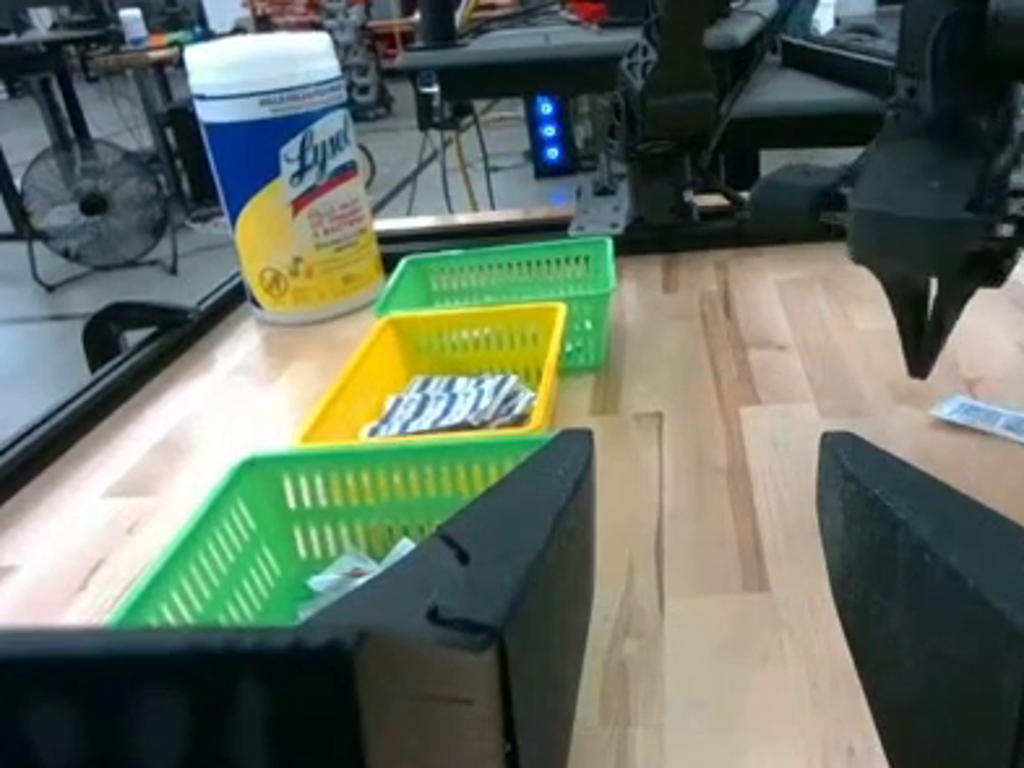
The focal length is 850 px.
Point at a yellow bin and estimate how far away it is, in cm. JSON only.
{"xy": [488, 339], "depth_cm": 56.7}
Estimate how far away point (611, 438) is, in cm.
50.9
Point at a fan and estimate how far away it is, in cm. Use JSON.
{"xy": [95, 201], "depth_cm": 344.0}
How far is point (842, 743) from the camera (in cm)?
30.2
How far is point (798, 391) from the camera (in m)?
0.539
